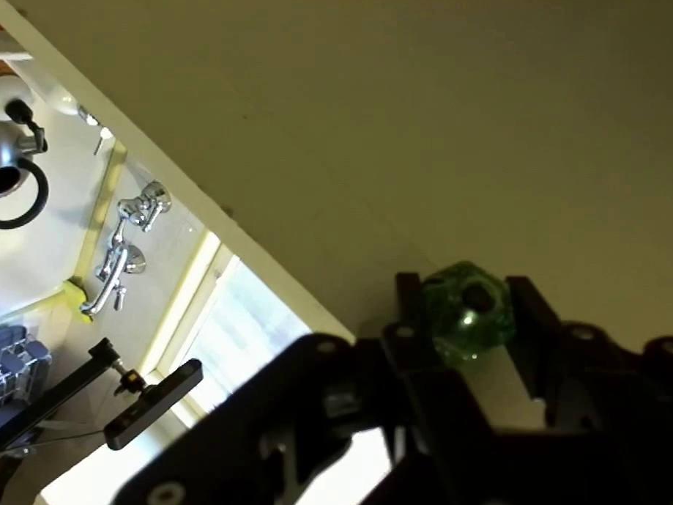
quick check: the faucet at x=120, y=260 or point x=34, y=204 closer to cam?
Point x=34, y=204 is in front.
am i right that point x=77, y=333 is further from camera than point x=24, y=202
Answer yes or no.
yes
In this picture, how far from the camera is point x=174, y=263?
The camera is 111.3 cm from point x=174, y=263.
need distance point x=24, y=202 to the faucet at x=120, y=260
Best guess: 21.1 cm.
If you measured from the camera, how much farther would point x=163, y=333 be than point x=222, y=72?
Roughly 101.3 cm farther from the camera.
Point x=259, y=479 — depth?
Point x=259, y=479 sits about 8.5 cm away.
